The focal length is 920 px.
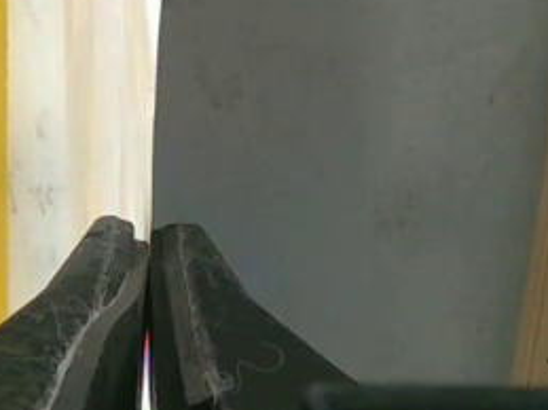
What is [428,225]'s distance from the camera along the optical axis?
29.3 centimetres

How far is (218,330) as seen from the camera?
9.5 cm

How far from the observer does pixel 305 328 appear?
339 millimetres

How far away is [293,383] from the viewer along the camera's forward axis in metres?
0.083

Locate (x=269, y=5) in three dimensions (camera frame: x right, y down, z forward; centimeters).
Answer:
(-0.2, -7.0, 32.0)

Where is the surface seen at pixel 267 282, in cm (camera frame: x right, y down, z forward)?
(-0.4, 2.8, 34.9)

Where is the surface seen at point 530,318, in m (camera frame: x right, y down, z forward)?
(0.071, 0.031, 0.273)

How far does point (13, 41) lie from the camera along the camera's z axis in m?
0.452

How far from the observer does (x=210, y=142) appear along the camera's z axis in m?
0.355

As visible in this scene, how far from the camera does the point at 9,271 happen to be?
494 millimetres

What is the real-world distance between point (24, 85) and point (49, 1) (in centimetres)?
5.4

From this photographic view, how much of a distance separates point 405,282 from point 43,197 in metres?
0.216

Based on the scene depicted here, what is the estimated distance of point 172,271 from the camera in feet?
0.386

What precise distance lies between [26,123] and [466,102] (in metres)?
0.255

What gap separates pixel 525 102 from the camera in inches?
10.31
